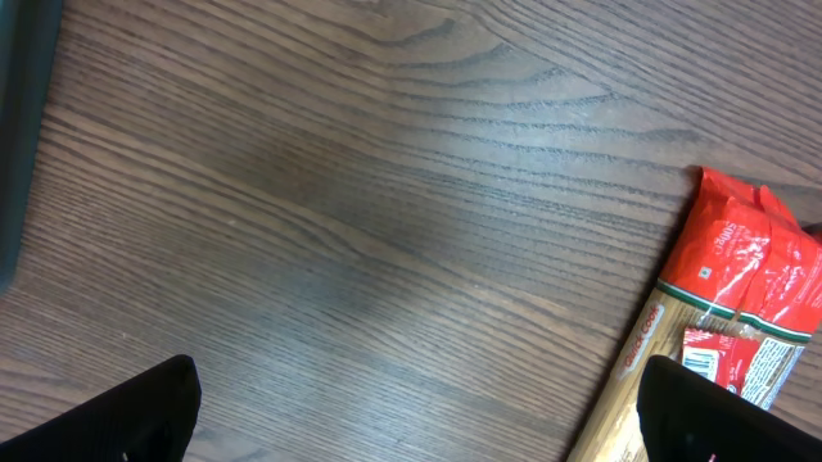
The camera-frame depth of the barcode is 21.3 cm.
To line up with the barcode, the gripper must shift right.
